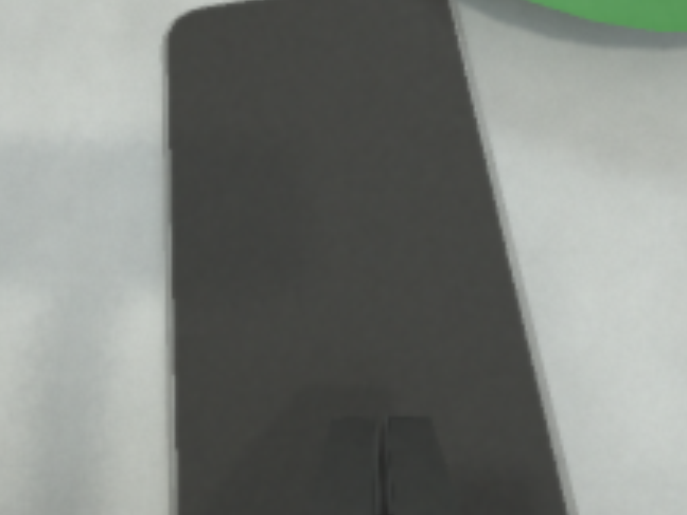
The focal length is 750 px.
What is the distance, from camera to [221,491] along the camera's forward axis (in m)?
0.140

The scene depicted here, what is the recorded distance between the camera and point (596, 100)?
0.162 metres

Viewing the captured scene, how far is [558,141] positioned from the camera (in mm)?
160

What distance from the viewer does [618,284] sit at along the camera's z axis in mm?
150

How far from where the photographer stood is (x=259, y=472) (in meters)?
0.140

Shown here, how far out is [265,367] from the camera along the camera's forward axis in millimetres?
146

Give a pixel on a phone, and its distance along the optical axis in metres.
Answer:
[348, 313], 0.147 metres

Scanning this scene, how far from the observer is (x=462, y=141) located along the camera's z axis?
15.4 centimetres
